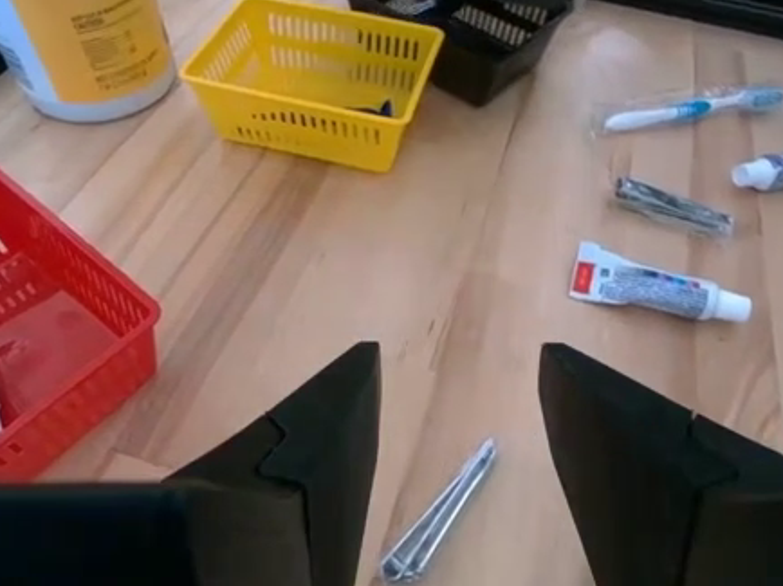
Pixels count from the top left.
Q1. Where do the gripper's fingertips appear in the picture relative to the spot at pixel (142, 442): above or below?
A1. above

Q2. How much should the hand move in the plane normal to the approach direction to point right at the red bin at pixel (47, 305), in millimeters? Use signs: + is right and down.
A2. -210, 71

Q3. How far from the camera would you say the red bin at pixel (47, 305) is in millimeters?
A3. 319

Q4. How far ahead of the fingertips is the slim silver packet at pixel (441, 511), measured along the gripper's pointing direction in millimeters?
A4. 113

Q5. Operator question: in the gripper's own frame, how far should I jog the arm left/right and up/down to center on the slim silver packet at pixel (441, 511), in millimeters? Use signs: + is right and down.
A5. 3, 134

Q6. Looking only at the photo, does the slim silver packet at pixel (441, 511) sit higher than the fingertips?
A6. no

